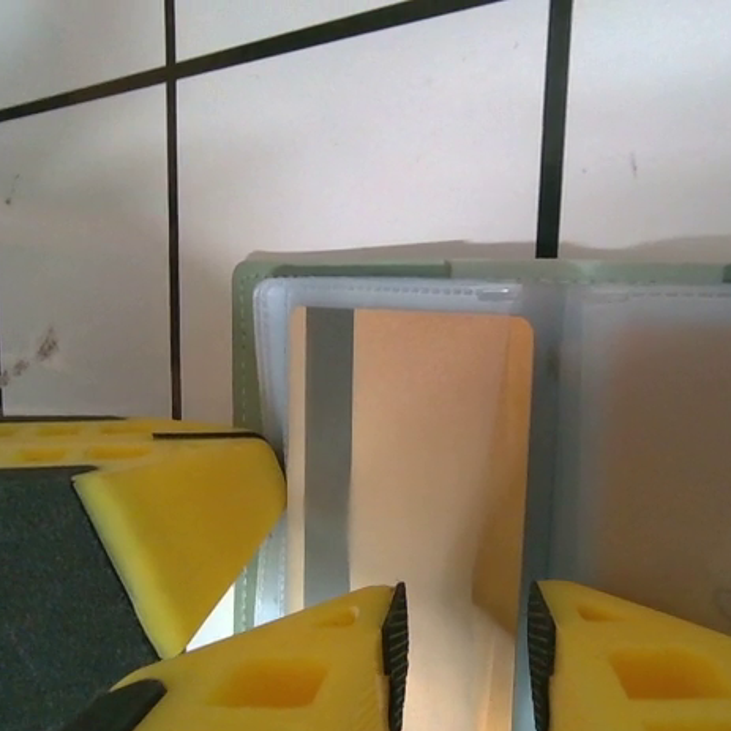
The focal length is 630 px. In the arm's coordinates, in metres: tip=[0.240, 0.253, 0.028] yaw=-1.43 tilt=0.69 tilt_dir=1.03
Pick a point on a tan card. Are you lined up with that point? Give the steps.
Tan card: pixel (423, 442)
Spot straight below the gripper: (502, 592)
Gap right in the picture ≈ -0.015 m
Gap up in the picture ≈ 0.024 m
Picture right, in the arm's axes = (cos(yaw), sin(yaw)) = (cos(-1.43), sin(-1.43)) = (0.140, -0.990)
Picture up, in the arm's axes = (-sin(yaw), cos(yaw)) = (0.990, 0.140)
Move = gap right × picture right + gap up × picture up = -0.015 × (0.140, -0.990) + 0.024 × (0.990, 0.140) = (0.022, 0.018) m
Target = tip + move = (0.240, 0.253) + (0.022, 0.018) = (0.262, 0.271) m
Distance to move = √(0.022² + 0.018²) = 0.028 m
Lined up (within 0.02 m)? 0.028 ≥ 0.02, so no
